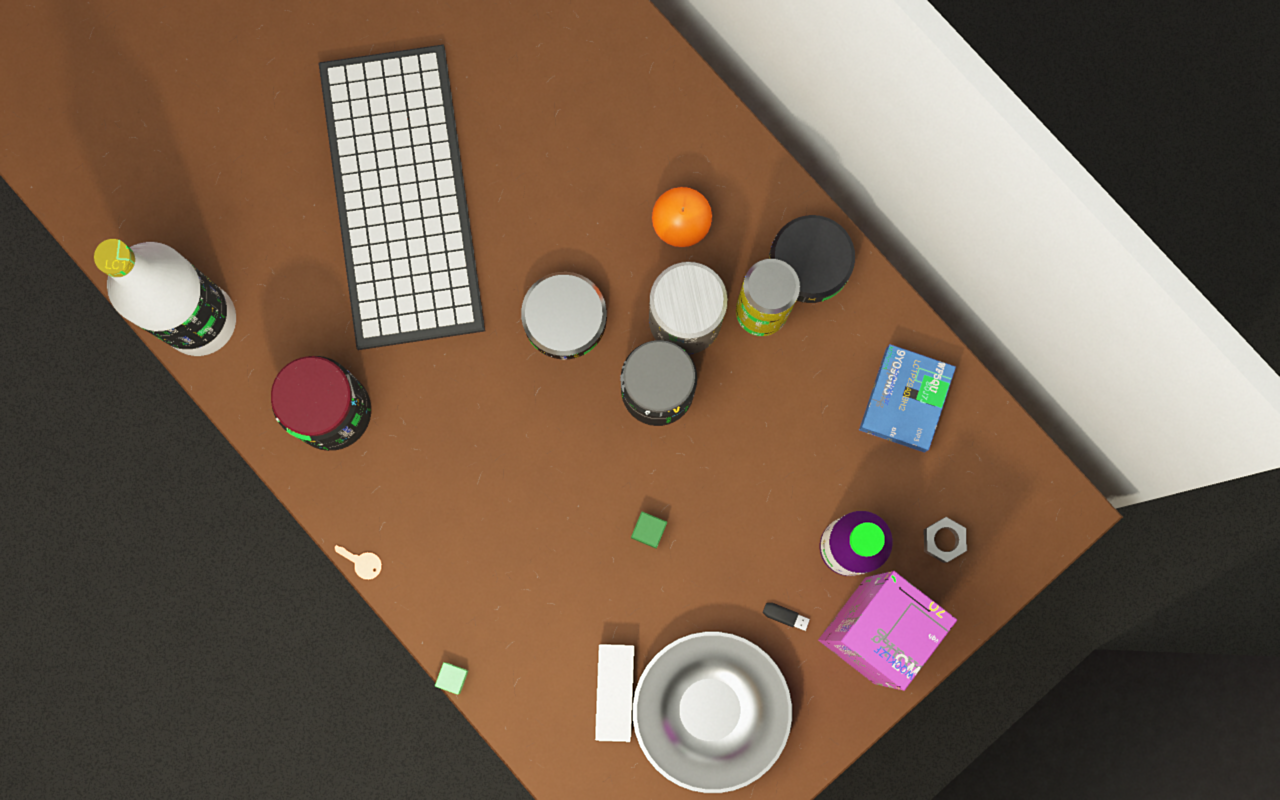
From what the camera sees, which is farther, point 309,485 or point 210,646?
point 210,646

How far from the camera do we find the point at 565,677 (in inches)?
68.55

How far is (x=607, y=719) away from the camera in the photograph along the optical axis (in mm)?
1696

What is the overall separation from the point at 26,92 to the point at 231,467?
726 millimetres

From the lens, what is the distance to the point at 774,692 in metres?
1.714

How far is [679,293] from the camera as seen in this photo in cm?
168.0

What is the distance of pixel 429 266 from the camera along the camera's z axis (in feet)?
5.839

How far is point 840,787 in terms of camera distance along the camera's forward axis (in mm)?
2359

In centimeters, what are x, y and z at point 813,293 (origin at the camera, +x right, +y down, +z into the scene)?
(17.3, -10.6, 175.7)

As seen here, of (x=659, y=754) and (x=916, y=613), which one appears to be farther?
(x=659, y=754)

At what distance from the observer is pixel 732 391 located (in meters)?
1.779

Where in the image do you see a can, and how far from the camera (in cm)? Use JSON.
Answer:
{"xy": [767, 297], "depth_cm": 165.5}

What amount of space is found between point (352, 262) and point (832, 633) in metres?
0.605

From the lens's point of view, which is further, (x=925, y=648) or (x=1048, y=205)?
(x=925, y=648)

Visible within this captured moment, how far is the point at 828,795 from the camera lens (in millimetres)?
2358

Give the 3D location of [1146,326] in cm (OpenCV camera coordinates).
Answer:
(42.0, -6.1, 146.2)

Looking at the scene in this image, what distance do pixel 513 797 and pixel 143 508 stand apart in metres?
0.638

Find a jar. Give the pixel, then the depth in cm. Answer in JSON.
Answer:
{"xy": [320, 403], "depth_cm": 165.2}

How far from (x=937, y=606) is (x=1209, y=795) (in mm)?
279
